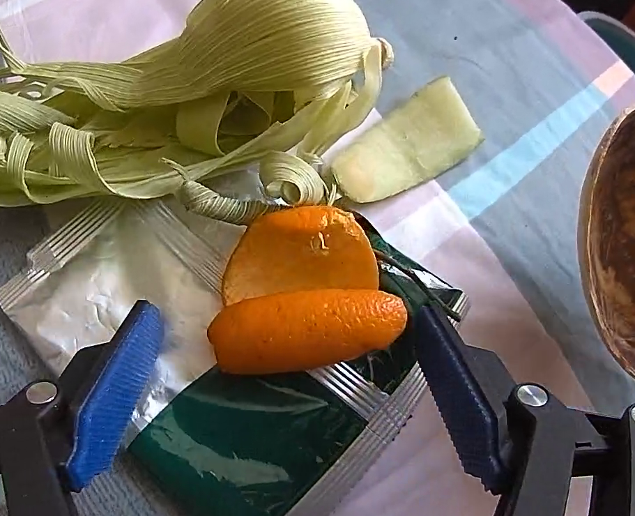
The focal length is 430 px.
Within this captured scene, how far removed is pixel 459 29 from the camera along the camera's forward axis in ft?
0.657

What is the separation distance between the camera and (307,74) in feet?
0.353

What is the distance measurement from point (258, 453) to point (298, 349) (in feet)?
0.111

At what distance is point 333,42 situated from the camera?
0.107m

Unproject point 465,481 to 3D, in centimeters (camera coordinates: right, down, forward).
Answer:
(4.9, 7.5, 12.2)

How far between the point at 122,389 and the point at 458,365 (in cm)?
7.5

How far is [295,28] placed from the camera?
103 mm

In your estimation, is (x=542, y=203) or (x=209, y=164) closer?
(x=209, y=164)

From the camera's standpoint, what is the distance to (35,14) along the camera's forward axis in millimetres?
157

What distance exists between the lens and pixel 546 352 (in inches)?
5.63

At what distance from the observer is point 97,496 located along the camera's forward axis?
10.2 cm

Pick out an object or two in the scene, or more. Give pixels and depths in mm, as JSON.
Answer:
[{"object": "orange peel", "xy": [307, 299], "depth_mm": 111}, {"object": "pale peel strip", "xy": [401, 153], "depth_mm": 155}]

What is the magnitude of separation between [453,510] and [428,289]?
7.6cm

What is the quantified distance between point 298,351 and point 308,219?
34mm

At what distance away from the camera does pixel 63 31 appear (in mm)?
156

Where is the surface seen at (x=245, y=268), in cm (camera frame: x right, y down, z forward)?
(-1.9, 0.3, 11.6)

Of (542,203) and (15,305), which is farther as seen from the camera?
(542,203)

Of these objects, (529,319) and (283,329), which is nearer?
(283,329)
